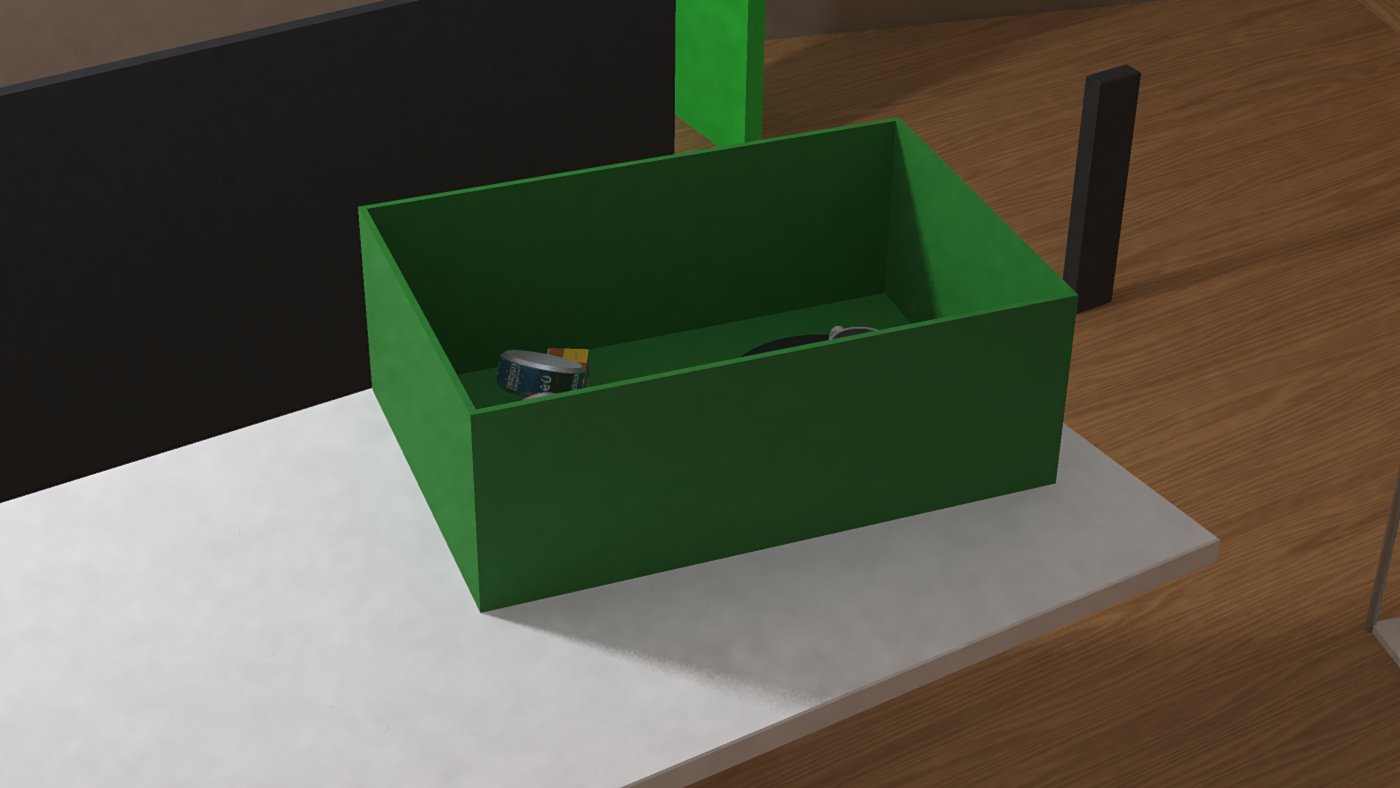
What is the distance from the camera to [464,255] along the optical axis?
2.38 metres

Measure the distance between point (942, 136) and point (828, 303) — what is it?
2470 millimetres

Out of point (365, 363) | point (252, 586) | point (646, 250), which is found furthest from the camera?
point (365, 363)

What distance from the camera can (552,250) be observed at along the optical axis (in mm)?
2418

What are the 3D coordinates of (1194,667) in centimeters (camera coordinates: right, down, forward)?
(75.4, 41.7, 351.0)

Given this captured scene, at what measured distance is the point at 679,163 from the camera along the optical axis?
7.937ft

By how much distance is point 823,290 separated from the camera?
8.455 ft

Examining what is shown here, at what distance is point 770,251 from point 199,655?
798 mm

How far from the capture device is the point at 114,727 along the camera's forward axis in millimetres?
1987

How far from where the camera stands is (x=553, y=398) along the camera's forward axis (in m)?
2.03

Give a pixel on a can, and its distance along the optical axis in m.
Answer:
[537, 373], 2.237 m

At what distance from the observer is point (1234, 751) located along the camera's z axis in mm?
3353

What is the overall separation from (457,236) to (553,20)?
51.1 cm

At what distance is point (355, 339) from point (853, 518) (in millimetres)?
865

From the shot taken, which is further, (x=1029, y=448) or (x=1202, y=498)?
(x=1202, y=498)

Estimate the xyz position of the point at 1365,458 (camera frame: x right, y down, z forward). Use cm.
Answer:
(115.2, 11.2, 398.4)

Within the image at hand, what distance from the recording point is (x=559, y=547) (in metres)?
2.12

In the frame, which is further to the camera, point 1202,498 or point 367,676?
point 1202,498
